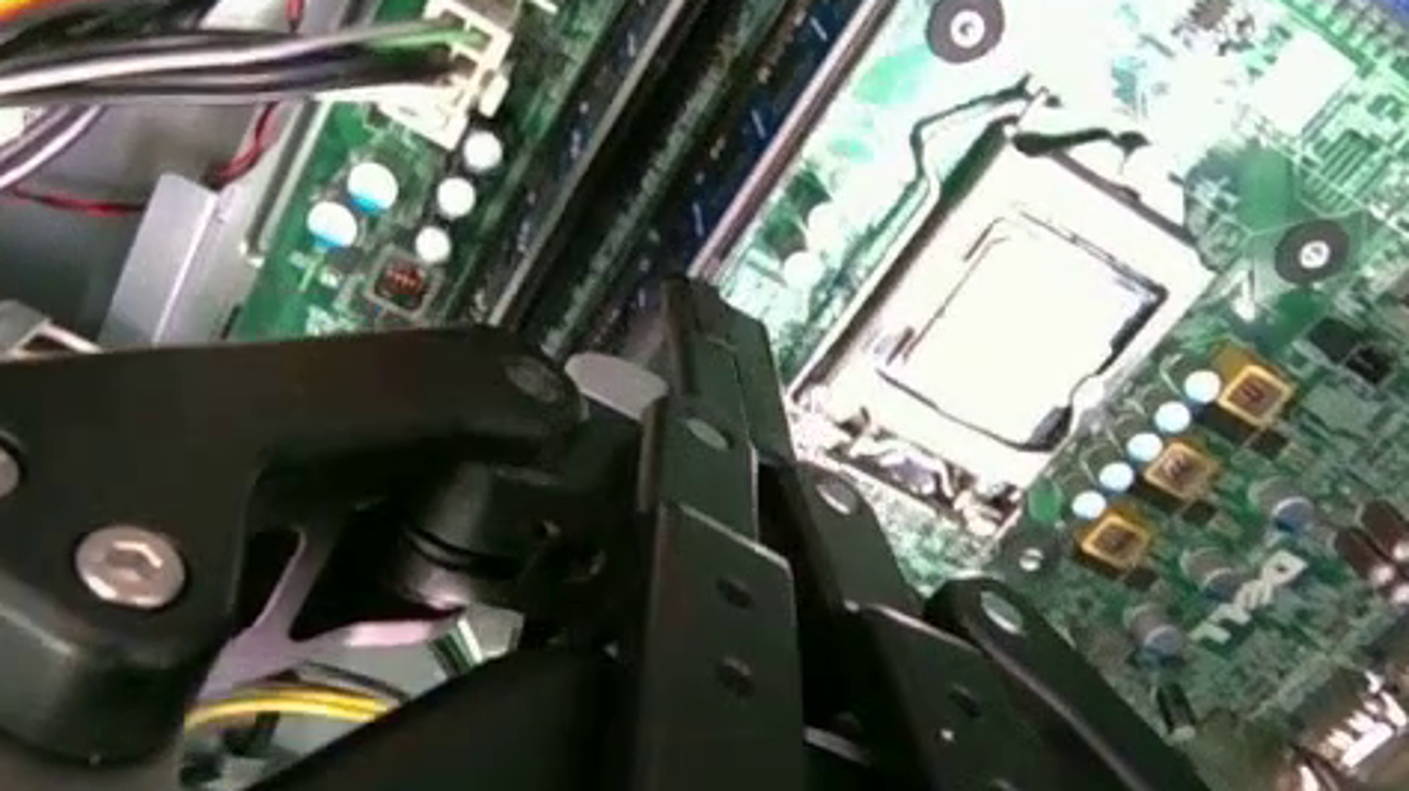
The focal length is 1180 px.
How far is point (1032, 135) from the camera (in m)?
0.187
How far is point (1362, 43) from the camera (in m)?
0.181
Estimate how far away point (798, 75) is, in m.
0.173
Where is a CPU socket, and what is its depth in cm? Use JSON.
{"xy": [1038, 281], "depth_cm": 19.6}
